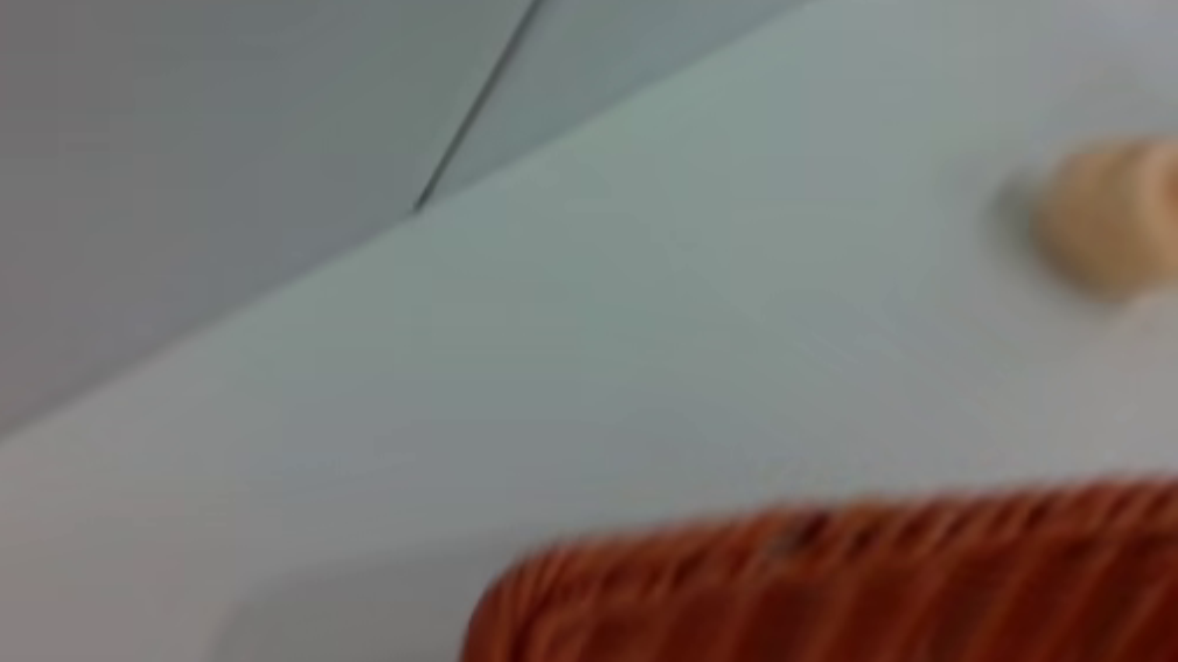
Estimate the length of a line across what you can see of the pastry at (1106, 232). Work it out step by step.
Physical size ≈ 5.6 cm
Opposite edges: (1106, 145), (1106, 297)
Size in the image = 297 − 145 = 152 px
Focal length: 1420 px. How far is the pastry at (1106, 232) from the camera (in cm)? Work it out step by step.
Distance = focal length × physical size ÷ size in the image = 1420 × 5.6 ÷ 152 = 52.3 cm
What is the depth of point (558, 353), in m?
0.43
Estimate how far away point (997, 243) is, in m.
0.53
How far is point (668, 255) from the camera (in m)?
0.47
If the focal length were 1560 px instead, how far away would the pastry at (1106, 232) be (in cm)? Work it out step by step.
Distance = focal length × physical size ÷ size in the image = 1560 × 5.6 ÷ 152 = 57.5 cm
